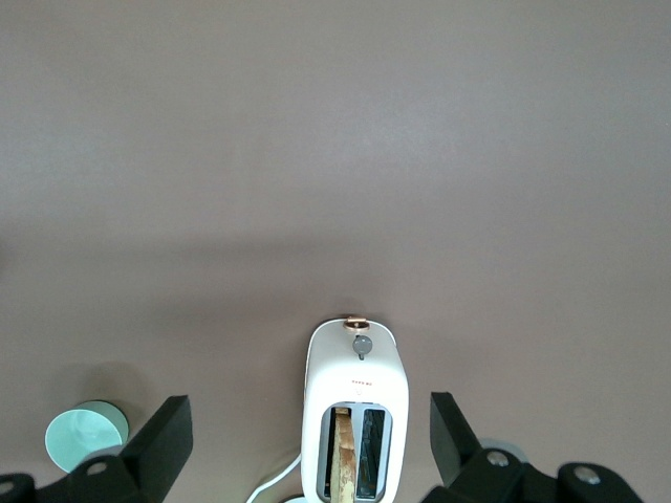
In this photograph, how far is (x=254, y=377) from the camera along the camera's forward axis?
0.66 metres

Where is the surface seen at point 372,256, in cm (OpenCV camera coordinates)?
(5.3, 0.5, 62.0)

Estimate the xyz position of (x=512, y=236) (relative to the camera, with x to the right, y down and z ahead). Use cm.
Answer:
(26.4, -2.6, 61.3)

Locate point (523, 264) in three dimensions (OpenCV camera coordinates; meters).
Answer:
(0.285, 0.018, 0.621)

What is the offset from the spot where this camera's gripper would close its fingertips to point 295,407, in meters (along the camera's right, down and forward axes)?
(-0.060, 0.195, 0.505)

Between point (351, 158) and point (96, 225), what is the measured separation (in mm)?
399

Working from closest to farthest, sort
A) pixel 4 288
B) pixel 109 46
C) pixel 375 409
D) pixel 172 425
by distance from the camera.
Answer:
1. pixel 172 425
2. pixel 375 409
3. pixel 109 46
4. pixel 4 288

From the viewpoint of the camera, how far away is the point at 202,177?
1.963 ft

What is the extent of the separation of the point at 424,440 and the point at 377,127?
514 millimetres

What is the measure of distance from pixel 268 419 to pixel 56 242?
1.437 feet

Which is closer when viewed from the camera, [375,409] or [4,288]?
[375,409]

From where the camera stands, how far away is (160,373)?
659 millimetres

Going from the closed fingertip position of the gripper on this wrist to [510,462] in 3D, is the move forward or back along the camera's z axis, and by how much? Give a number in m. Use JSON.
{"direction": "back", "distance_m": 0.063}

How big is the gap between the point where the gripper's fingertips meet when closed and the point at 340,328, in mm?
432

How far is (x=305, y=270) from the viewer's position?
62.5 centimetres

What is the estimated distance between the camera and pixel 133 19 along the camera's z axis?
1.828 feet

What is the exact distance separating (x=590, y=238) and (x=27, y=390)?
3.068 ft

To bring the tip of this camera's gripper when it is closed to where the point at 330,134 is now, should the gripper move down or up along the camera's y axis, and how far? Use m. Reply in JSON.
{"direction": "up", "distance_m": 0.231}

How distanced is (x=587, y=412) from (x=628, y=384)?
8.0cm

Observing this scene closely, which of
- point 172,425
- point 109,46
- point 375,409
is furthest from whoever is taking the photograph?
point 109,46

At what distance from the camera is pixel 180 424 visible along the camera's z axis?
0.457 feet

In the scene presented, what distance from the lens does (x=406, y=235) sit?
2.013ft

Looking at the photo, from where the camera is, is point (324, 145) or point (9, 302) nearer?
point (324, 145)

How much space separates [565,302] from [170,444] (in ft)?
2.13

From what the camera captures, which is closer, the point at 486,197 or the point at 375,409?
the point at 375,409

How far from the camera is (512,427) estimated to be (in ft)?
2.21

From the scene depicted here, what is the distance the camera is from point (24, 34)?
0.56 metres
